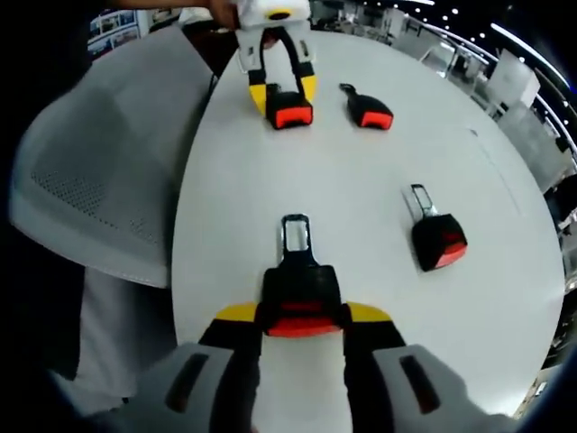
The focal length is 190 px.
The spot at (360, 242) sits 149 mm from the camera.
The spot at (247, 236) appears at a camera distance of 149 mm.
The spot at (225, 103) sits 250 mm from the camera.
